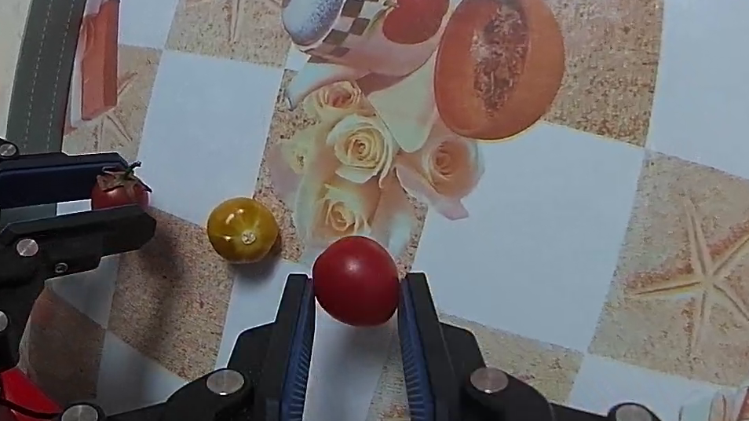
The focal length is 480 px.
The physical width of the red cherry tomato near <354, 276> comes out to 0.021m.
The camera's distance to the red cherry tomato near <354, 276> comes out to 0.115m.
